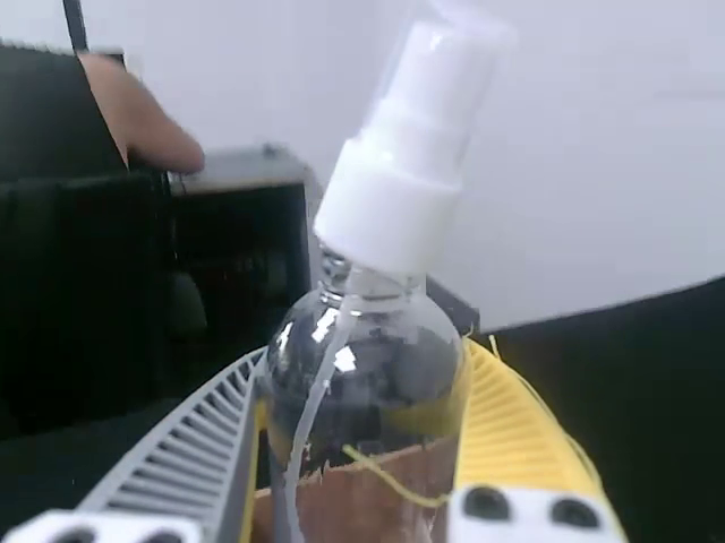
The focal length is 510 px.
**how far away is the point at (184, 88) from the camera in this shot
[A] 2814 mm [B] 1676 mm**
[B]

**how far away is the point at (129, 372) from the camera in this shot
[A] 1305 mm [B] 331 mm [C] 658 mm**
[C]

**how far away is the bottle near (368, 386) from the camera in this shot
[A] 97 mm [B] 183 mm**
[A]

